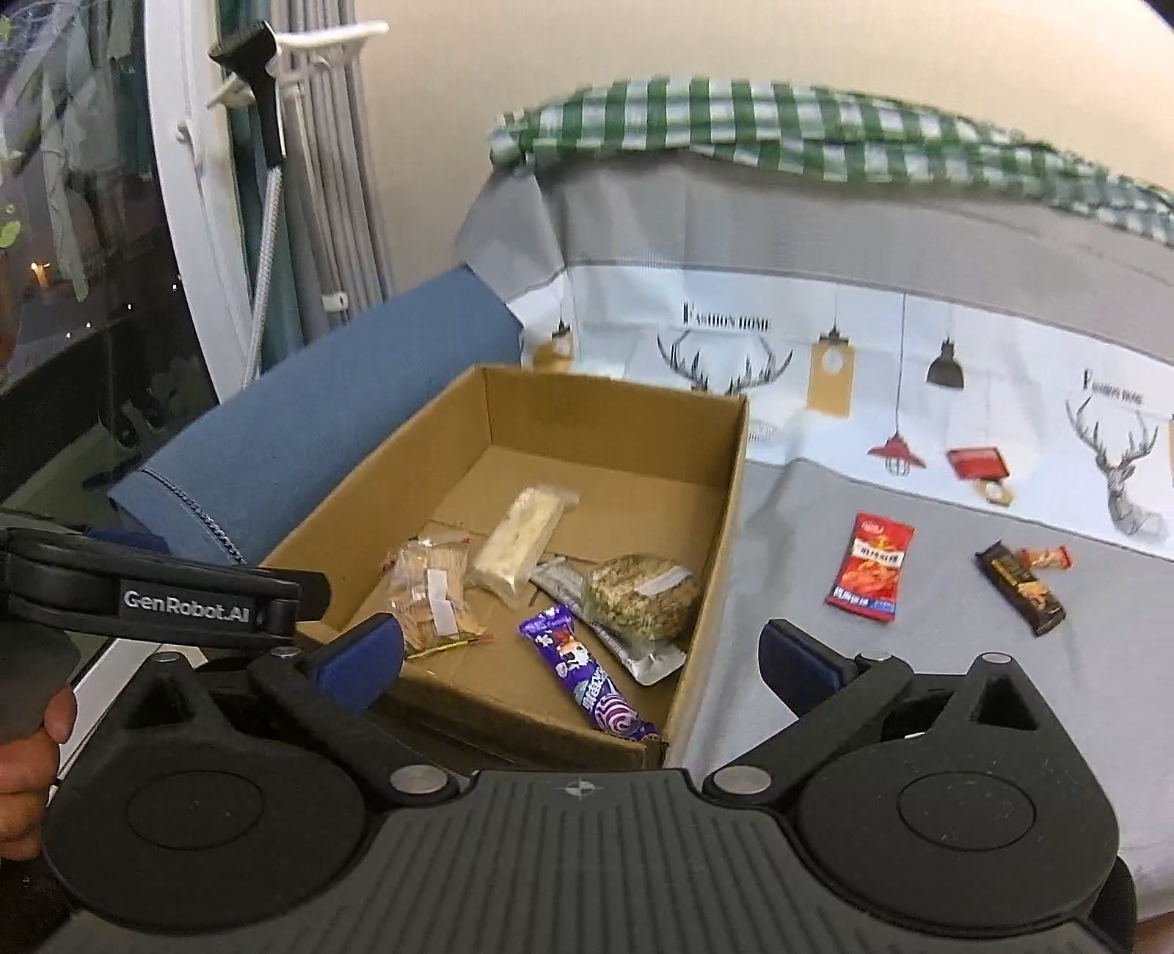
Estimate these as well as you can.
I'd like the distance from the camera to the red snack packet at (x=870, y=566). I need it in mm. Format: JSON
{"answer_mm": 457}
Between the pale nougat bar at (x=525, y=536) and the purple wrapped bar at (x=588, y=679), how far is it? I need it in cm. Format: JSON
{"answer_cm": 14.9}
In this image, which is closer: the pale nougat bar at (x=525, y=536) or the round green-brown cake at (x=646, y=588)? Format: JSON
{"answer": "round green-brown cake"}
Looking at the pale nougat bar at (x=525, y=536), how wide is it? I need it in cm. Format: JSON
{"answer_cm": 4.6}
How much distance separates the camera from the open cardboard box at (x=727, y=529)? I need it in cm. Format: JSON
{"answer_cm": 33.9}
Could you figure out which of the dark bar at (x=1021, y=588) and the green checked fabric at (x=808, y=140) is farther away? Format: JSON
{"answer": "green checked fabric"}
